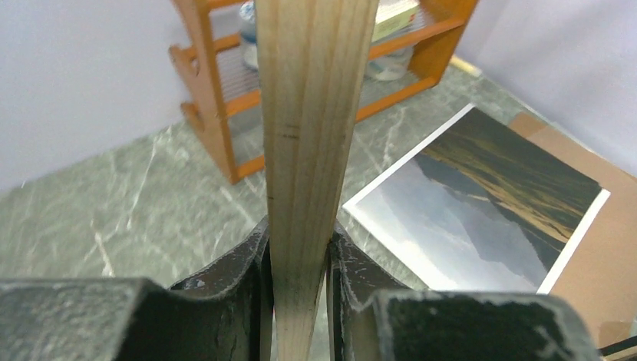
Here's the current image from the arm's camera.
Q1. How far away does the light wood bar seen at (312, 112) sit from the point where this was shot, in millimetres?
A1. 66 millimeters

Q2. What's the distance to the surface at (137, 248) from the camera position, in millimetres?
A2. 458 millimeters

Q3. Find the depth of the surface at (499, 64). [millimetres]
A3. 786 millimeters

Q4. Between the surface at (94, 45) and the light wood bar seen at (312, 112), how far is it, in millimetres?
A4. 501 millimeters

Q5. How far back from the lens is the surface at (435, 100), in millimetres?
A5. 703 millimeters

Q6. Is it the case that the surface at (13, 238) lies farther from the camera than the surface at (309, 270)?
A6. yes

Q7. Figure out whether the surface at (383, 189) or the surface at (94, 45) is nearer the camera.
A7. the surface at (94, 45)

